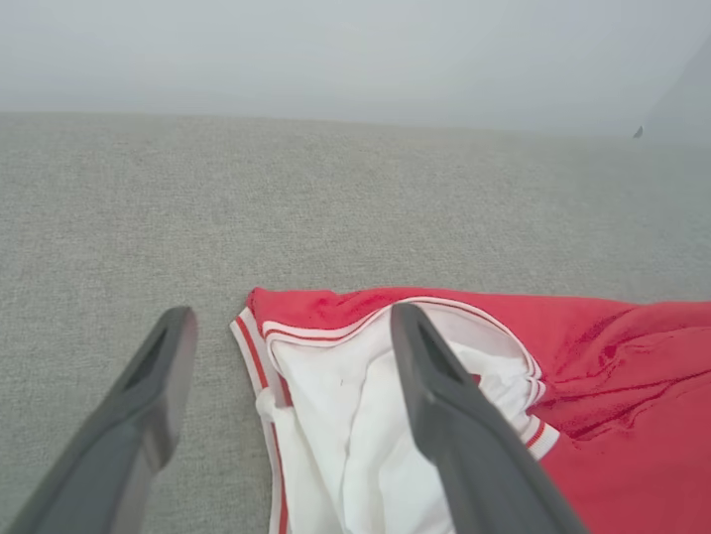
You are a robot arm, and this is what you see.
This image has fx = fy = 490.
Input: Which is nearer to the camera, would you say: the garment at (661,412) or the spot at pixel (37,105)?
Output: The garment at (661,412)
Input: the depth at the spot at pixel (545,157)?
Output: 18.8 inches
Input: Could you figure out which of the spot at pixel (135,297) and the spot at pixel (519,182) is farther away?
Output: The spot at pixel (519,182)
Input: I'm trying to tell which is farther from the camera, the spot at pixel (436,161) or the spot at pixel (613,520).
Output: The spot at pixel (436,161)
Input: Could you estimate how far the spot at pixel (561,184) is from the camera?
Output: 17.6 inches
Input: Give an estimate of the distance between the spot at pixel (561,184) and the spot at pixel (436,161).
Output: 4.5 inches
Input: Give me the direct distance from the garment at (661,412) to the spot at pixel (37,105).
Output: 24.4 inches
